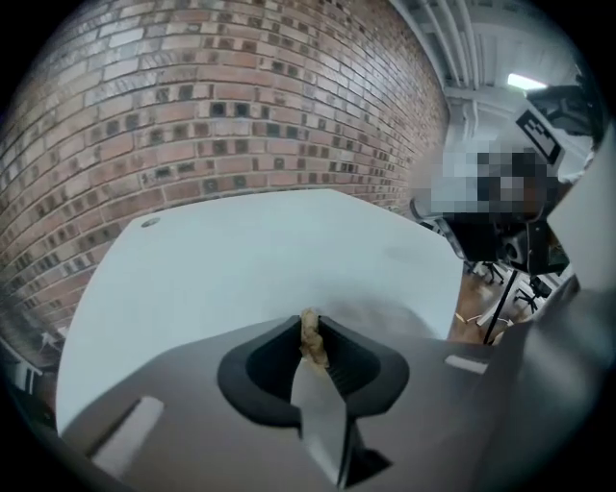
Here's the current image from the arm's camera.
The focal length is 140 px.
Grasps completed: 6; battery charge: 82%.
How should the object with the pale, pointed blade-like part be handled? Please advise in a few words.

Carefully, keeping clear of the point.

does the spot at (402,169) sit closer to the lens than the spot near (311,334) does
Write 1 for yes and 0 for no.

0

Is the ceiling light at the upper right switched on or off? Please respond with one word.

On

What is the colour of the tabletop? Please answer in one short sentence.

The tabletop is white.

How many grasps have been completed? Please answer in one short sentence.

The number of grasps completed is 6.

